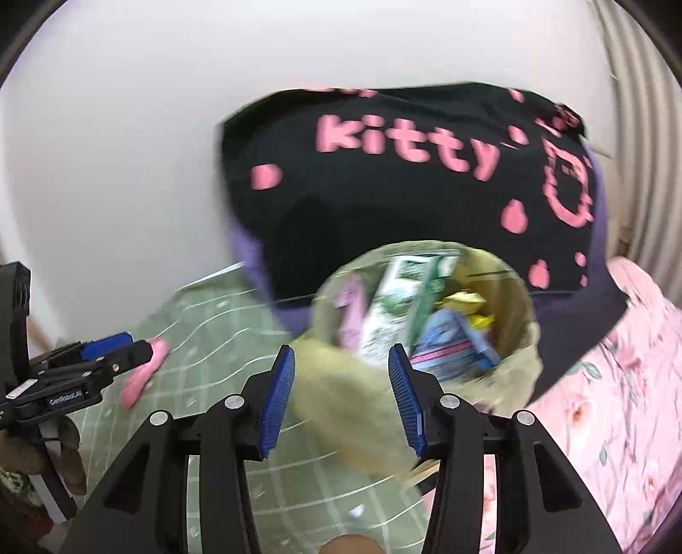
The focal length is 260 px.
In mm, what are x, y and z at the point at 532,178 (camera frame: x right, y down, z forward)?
(367, -209, 376)

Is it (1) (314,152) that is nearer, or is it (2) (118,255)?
(1) (314,152)

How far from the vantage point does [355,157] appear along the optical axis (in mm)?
315

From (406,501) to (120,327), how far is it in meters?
0.604

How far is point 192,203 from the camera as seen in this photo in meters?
0.370

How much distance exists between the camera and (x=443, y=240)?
349mm

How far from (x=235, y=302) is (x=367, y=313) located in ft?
0.750

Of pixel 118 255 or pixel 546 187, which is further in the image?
pixel 546 187

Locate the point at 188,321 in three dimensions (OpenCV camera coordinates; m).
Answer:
(-0.259, 0.059, 0.389)

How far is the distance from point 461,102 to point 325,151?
31.0cm

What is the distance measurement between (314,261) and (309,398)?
18.8cm

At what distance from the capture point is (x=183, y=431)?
6.3cm

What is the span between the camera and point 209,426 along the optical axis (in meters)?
0.062

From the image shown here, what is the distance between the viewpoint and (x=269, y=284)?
36.6 centimetres

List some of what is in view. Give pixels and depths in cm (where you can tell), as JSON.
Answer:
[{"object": "yellow bag", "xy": [518, 341], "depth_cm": 17.0}, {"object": "pink floral cover", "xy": [617, 405]}, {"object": "green-and-white carton", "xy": [399, 298], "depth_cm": 26.5}]

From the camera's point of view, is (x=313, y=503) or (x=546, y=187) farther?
(x=546, y=187)

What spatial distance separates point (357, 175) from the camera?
0.315 metres

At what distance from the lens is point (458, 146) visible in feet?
1.058
